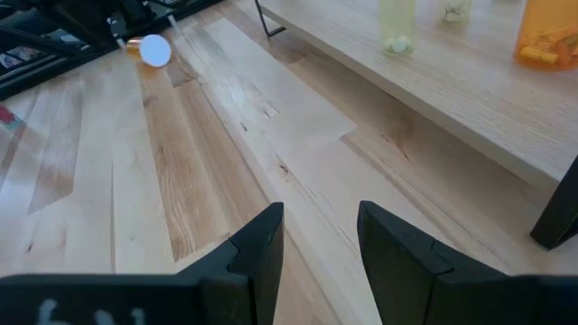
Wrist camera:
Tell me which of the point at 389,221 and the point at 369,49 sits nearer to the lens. The point at 389,221.
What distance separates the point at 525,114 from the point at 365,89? 14.9 centimetres.
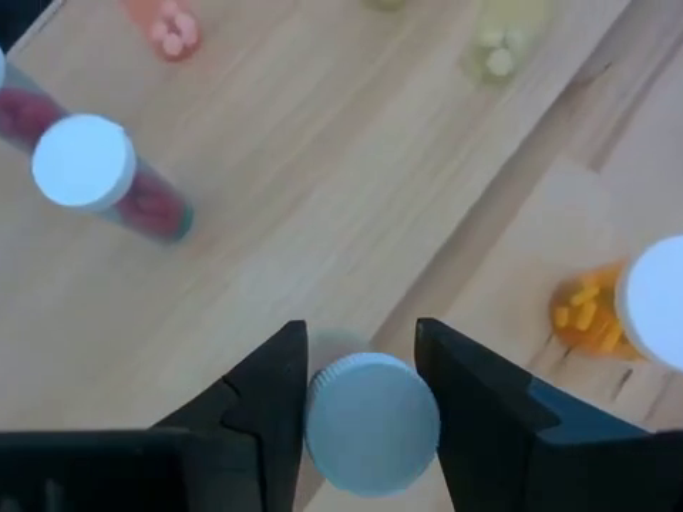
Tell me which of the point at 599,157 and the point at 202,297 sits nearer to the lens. The point at 202,297.
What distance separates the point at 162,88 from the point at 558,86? 15.8 centimetres.
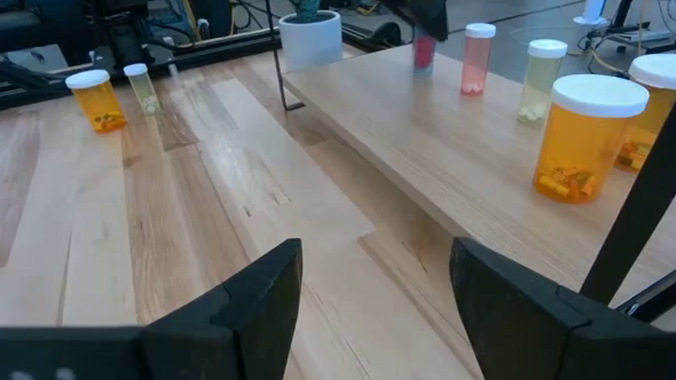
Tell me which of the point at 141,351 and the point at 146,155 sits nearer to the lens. The point at 141,351.
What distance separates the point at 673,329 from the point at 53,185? 51.0 centimetres.
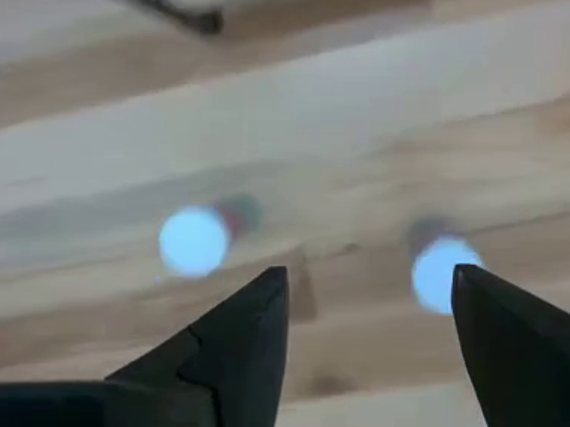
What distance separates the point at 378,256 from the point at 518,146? 8.4 centimetres.
